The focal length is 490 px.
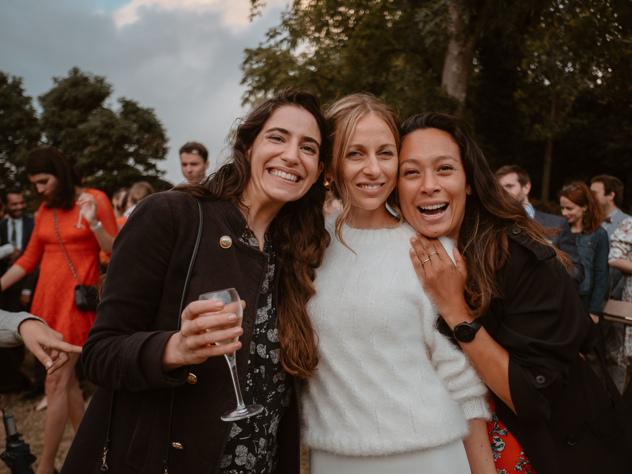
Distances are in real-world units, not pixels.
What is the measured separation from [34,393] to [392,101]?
8.63 m

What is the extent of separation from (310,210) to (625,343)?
17.1 ft

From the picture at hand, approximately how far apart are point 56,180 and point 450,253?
360 centimetres

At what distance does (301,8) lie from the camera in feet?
42.9

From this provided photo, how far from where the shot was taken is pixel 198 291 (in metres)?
1.77

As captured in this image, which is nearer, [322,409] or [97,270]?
[322,409]

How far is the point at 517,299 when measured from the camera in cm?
203

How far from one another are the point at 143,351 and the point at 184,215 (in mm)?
518

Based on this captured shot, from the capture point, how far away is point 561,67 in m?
16.1

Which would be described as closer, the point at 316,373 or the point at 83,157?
the point at 316,373

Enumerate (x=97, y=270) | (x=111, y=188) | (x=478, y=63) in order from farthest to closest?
(x=111, y=188)
(x=478, y=63)
(x=97, y=270)

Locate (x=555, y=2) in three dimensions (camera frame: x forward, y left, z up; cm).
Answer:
(717, -362, 354)

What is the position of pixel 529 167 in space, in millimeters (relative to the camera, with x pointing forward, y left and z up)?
(21779, -9776, 3180)

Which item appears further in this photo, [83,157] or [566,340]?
[83,157]

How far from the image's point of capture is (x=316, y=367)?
2049 millimetres

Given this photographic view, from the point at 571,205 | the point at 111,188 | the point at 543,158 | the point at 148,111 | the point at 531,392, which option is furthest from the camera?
the point at 148,111

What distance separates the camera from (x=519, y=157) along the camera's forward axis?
1698cm

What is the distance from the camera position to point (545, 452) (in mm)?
1974

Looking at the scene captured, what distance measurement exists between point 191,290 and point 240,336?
0.25 metres

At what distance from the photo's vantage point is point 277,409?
2033 millimetres

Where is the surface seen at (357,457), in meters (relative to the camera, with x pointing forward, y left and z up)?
(1.96, -0.17, -0.89)

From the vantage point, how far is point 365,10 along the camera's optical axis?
35.1 ft

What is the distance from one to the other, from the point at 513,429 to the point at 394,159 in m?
1.31
